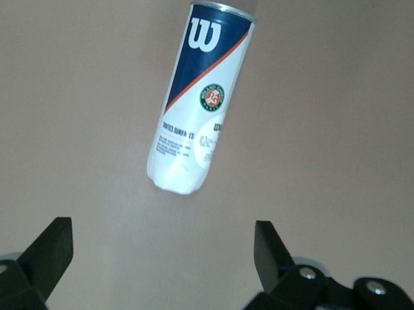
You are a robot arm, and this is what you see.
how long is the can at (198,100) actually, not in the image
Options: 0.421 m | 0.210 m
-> 0.210 m
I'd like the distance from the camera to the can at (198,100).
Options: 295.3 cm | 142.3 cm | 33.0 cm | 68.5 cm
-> 33.0 cm
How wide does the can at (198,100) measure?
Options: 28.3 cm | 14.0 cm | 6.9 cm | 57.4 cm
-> 6.9 cm
